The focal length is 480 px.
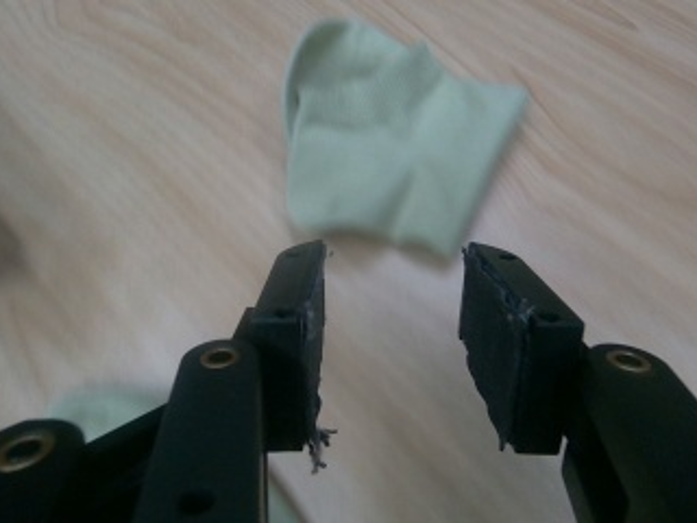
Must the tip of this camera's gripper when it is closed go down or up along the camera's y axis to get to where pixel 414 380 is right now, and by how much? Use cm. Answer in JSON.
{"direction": "down", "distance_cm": 3.5}

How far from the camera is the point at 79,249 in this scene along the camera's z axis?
19.5cm

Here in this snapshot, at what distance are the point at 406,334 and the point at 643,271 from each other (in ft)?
0.301

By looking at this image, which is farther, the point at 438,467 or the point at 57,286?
the point at 57,286

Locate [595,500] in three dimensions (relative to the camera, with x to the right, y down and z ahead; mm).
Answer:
(33, 32, 63)

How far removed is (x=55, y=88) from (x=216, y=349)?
0.727ft

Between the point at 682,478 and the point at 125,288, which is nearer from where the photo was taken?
the point at 682,478

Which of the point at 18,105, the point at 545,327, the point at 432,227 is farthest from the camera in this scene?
the point at 18,105

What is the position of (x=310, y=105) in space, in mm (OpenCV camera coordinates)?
(-16, -68, 205)

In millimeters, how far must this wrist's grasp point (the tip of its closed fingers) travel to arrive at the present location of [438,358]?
66

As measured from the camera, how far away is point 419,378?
166mm

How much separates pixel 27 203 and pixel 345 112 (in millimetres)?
145

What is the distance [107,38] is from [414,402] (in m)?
0.233

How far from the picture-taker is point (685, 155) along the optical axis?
0.193 m

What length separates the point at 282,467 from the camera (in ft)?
0.517

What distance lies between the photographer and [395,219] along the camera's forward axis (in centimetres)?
18.3

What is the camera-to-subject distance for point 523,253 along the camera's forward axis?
181mm

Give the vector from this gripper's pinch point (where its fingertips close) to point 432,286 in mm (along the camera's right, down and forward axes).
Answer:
(23, 3, 66)

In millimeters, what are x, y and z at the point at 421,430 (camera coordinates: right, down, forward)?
(25, 57, 159)

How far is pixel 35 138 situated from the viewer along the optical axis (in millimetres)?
219

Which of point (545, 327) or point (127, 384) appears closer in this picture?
point (545, 327)

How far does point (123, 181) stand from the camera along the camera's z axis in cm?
20.6

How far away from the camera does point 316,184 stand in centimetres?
18.6

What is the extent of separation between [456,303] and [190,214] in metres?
0.114

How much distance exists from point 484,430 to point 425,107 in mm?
136

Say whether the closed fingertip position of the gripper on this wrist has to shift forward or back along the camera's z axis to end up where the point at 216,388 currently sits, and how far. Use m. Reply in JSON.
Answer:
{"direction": "back", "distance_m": 0.047}

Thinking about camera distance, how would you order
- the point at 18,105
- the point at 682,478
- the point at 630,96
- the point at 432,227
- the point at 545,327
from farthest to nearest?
the point at 18,105, the point at 630,96, the point at 432,227, the point at 545,327, the point at 682,478
